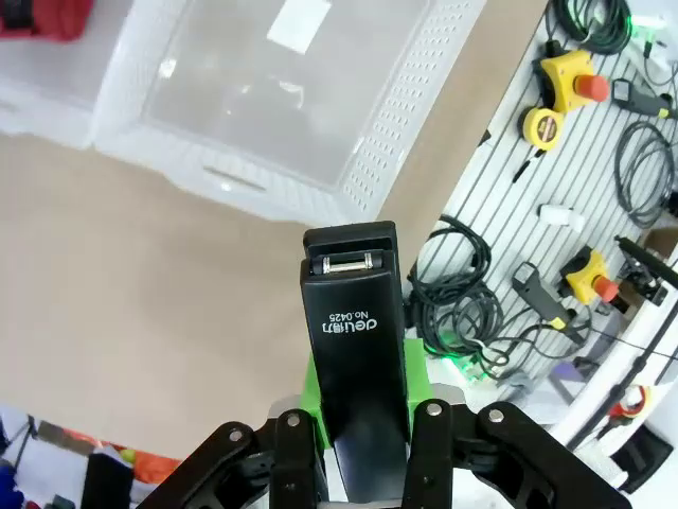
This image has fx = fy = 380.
[request] Identify whichever of point (584,429) and point (569,253) lies farther from the camera.
[a] point (569,253)
[b] point (584,429)
[reply] b
[request] Point (152,329) or point (271,370): which one is farther away from the camera?
[a] point (152,329)
[b] point (271,370)
[reply] b
[request] closest to cam between point (123,65) and point (137,140)?
[a] point (137,140)
[b] point (123,65)
[reply] b
[request] how far away is point (618,63) from the camera in this shot
[a] 0.472m
[b] 0.127m
[c] 0.245m
[d] 0.912m
[reply] a
[request] Straight-line distance, point (123,65) to point (271,370)?
[a] 0.760m
[b] 0.351m
[reply] b
